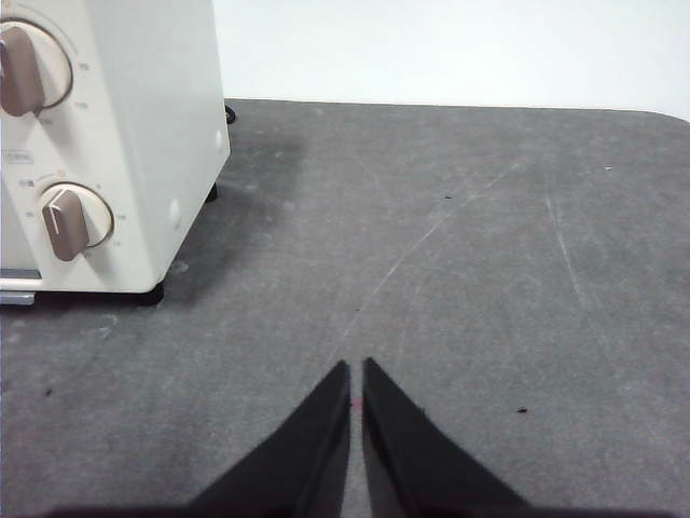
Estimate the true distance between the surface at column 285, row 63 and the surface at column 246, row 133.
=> roughly 14.4 centimetres
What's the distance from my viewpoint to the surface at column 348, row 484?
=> roughly 21.8 centimetres
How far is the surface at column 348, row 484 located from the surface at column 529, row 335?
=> roughly 14.9 centimetres
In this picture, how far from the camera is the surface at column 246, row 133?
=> roughly 57.1 centimetres
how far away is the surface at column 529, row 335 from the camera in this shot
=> roughly 30.2 centimetres
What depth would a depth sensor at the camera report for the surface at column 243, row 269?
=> roughly 34.9 centimetres
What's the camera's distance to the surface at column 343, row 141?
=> roughly 56.2 centimetres
